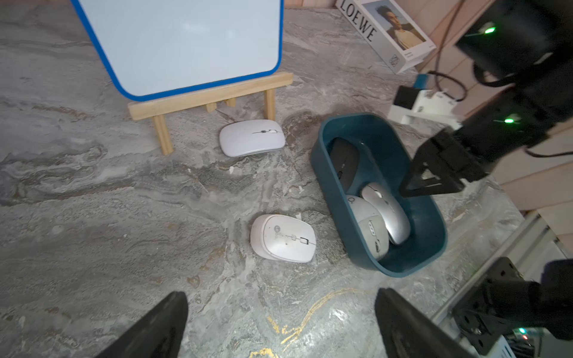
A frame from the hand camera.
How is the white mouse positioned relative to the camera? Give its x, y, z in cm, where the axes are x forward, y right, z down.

[27.3, 0.4, 7.2]

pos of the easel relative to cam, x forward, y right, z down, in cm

[25.6, -9.1, -10.3]

